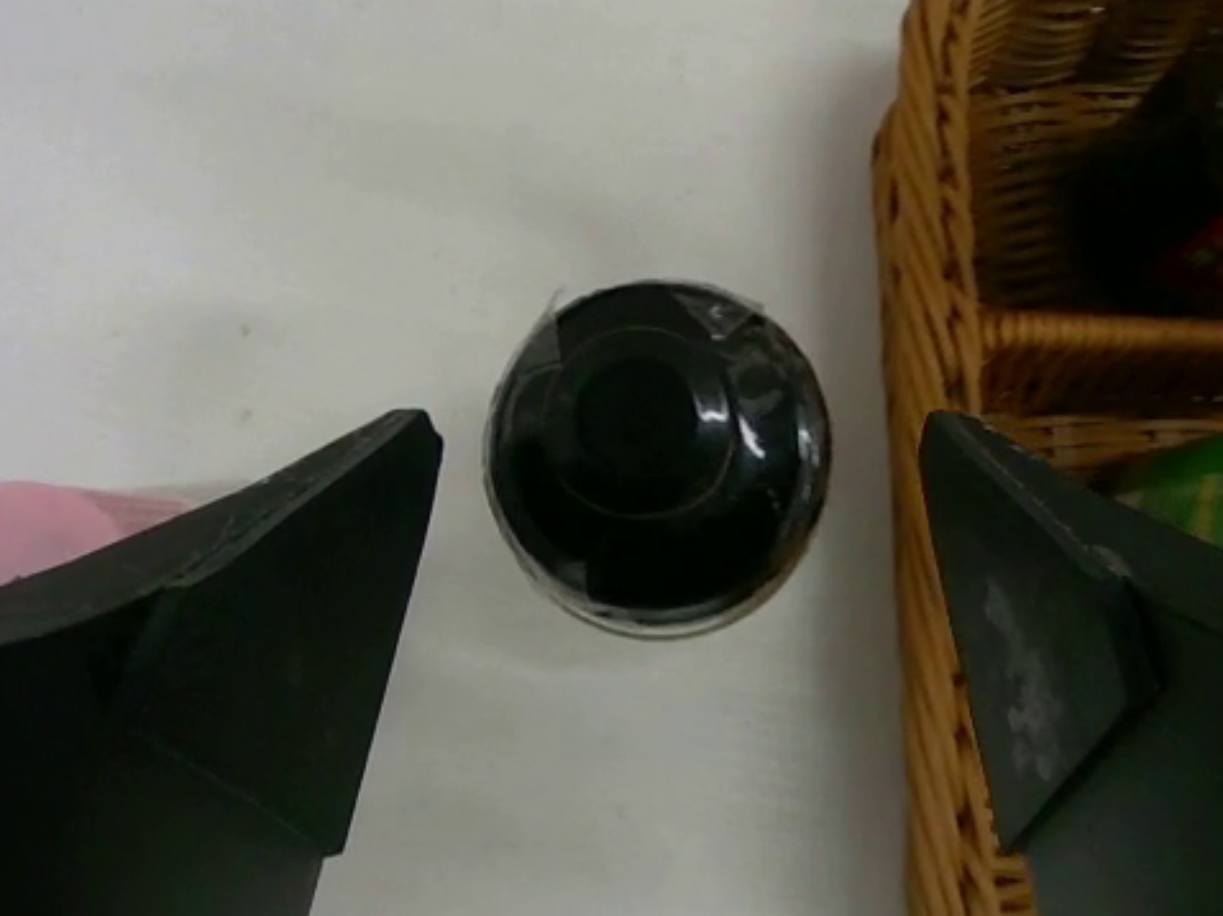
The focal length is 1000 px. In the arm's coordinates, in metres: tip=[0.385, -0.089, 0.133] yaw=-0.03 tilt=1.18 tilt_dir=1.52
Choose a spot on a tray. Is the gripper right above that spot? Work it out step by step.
Tray: at (942, 205)
Where the gripper would land: (673, 434)
Error right in the image ≈ 0.060 m
Error up in the image ≈ 0.063 m
Image right, in the arm's axes = (cos(yaw), sin(yaw)) = (cos(-0.03), sin(-0.03)) = (1.000, -0.030)
Image up, in the arm's axes = (-sin(yaw), cos(yaw)) = (0.030, 1.000)
Move = error right × image right + error up × image up = 0.060 × (1.000, -0.030) + 0.063 × (0.030, 1.000) = (0.062, 0.061) m
New position = tip + move = (0.385, -0.089) + (0.062, 0.061) = (0.447, -0.028) m
Length of the move = √(0.062² + 0.061²) = 0.087 m
Lined up (within 0.02 m)? 0.087 ≥ 0.02, so no
